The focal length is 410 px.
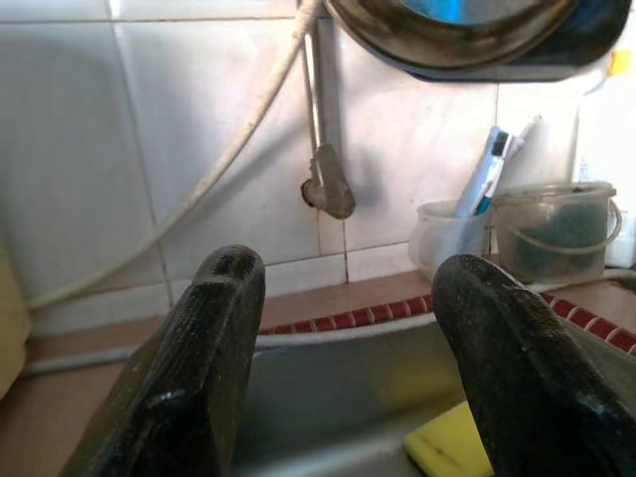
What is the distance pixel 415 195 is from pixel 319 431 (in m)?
0.272

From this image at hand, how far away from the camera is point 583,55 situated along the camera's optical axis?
0.423 meters

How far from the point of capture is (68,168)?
13.76 inches

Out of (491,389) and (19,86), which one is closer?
(491,389)

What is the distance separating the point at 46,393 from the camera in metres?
0.302

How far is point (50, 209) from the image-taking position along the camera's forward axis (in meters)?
0.353

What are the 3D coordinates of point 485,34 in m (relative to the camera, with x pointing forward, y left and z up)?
(0.354, -0.147, 0.181)

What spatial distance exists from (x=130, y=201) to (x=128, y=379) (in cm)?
34.9

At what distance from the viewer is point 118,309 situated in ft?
1.289

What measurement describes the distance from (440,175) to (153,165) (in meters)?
0.307

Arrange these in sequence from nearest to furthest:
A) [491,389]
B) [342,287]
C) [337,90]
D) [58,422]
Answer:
[491,389] < [58,422] < [337,90] < [342,287]

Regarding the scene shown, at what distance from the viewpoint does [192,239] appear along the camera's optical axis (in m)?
0.398

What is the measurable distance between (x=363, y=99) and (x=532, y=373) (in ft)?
1.257

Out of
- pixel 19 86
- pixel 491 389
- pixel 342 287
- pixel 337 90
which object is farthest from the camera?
pixel 342 287

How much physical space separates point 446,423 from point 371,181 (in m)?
0.267

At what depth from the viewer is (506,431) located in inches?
2.73

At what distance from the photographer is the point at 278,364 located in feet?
1.176

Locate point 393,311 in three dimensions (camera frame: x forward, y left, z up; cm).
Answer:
(39.5, -7.2, -7.3)

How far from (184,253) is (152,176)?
81mm

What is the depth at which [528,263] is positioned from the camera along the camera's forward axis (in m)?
0.402

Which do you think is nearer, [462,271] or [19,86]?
[462,271]

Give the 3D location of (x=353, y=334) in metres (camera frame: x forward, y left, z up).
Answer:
(0.368, -0.030, -0.089)

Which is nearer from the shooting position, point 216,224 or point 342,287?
point 216,224
